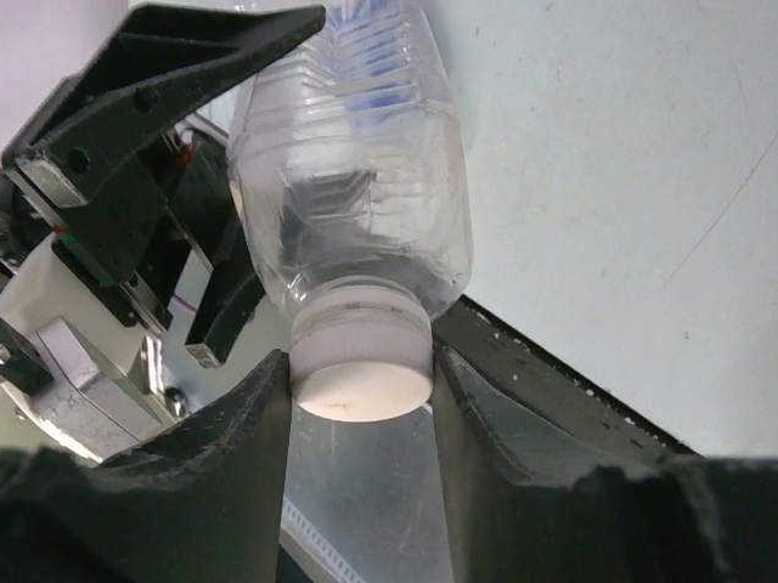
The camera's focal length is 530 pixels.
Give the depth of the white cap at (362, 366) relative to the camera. Around 13.6 centimetres
